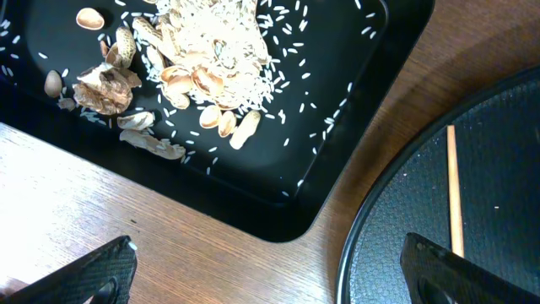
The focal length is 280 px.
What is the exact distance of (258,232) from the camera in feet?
0.608

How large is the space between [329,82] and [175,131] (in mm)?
121

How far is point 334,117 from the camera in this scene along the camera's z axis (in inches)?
7.96

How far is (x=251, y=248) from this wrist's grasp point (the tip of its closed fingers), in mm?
146

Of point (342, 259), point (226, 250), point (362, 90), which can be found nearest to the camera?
point (362, 90)

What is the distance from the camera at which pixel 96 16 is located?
189mm

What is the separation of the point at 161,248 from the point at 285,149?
0.138 m

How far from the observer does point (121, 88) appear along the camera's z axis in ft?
0.601

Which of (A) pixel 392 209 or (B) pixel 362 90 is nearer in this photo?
(B) pixel 362 90

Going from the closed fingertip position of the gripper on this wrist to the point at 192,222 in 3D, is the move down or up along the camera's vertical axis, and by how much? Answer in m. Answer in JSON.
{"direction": "down", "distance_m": 0.024}

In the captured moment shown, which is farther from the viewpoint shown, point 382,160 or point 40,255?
point 40,255

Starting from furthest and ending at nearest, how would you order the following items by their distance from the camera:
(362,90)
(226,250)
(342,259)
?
(226,250)
(342,259)
(362,90)

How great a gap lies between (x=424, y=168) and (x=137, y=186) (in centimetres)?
22.7

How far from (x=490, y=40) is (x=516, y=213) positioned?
134mm

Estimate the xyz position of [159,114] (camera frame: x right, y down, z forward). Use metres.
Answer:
(-0.083, -0.029, 0.206)

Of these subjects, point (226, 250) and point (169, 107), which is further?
point (226, 250)

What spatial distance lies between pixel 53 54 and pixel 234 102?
138mm

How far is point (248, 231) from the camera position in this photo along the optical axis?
0.596 feet

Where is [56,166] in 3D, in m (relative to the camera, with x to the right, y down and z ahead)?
(-0.175, 0.011, 0.222)

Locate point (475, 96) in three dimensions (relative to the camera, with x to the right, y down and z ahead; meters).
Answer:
(0.141, -0.039, 0.187)

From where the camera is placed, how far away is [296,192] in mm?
217

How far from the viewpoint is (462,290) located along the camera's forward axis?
6.7cm

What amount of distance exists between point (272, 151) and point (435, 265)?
0.145m

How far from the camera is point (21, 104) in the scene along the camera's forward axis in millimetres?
199

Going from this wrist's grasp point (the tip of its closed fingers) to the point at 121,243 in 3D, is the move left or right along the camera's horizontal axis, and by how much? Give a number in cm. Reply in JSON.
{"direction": "left", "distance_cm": 4.6}

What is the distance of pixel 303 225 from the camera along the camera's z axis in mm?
186

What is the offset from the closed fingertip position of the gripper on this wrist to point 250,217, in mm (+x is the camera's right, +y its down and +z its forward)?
(-14, 13, 103)
